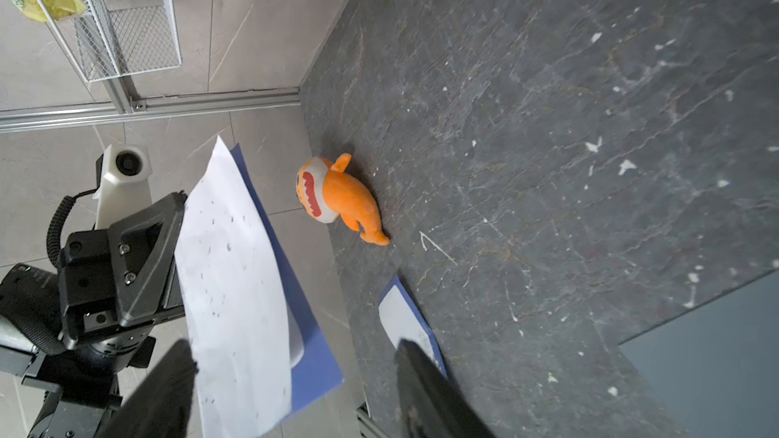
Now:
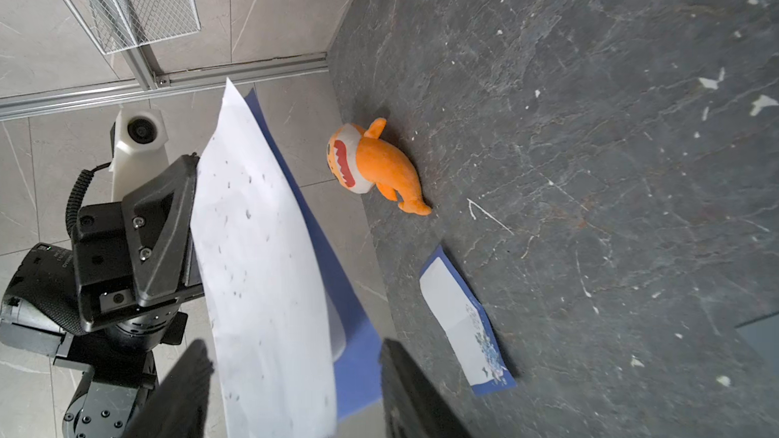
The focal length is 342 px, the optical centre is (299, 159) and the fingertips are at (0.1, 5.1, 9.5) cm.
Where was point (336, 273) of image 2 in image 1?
[298, 297]
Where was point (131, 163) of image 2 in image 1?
[116, 193]
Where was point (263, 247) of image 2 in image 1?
[241, 275]
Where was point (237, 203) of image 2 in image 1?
[219, 237]
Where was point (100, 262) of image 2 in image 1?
[86, 285]
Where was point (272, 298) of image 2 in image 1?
[246, 317]
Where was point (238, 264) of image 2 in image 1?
[217, 288]
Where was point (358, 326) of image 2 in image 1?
[312, 335]
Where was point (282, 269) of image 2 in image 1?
[255, 293]
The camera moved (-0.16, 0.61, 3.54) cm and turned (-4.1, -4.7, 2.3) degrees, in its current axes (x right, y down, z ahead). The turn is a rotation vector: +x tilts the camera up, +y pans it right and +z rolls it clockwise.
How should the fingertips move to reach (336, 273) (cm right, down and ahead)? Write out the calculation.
Match in image 1: (298, 297)
Lens distortion: small
With the camera's turn undone = (298, 297) rotated by (4.1, 4.7, -2.3) degrees = (331, 269)
Parallax in x = 331 - 336 = -5 px, too small to triangulate
Depth ~ 10.8 cm
Right of the camera ~ 1.2 cm
Down from the camera ~ 3.4 cm
Offset = (right, down, depth) - fingertips = (1.2, 3.4, 10.8) - (0.1, 5.1, 9.5) = (1.1, -1.7, 1.3) cm
Between the fingers? no
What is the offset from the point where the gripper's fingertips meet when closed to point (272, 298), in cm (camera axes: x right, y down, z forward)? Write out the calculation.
Match in image 1: (246, 317)
Lens distortion: small, but non-square pixels can throw off triangulation
Depth ~ 11.9 cm
Right of the camera ~ -0.9 cm
Down from the camera ~ 4.5 cm
Offset = (right, down, depth) - fingertips = (-0.9, 4.5, 11.9) - (0.1, 5.1, 9.5) = (-1.0, -0.6, 2.4) cm
Between the fingers? no
